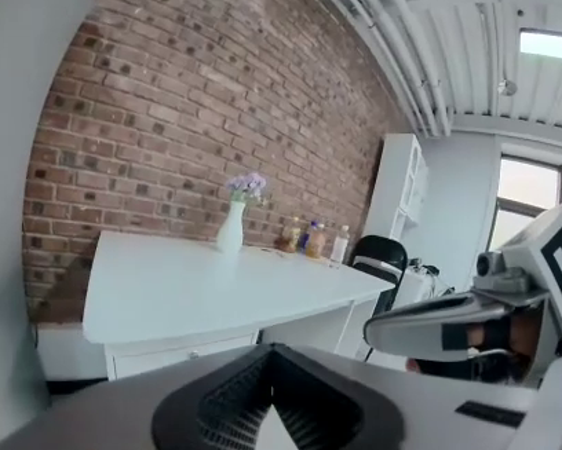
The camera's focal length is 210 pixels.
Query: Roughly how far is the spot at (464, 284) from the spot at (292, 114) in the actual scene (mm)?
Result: 2594 millimetres
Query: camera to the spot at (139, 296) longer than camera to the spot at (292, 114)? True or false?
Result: False
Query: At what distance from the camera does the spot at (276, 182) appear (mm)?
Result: 1110 millimetres
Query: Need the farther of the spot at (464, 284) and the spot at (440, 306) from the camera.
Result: The spot at (464, 284)
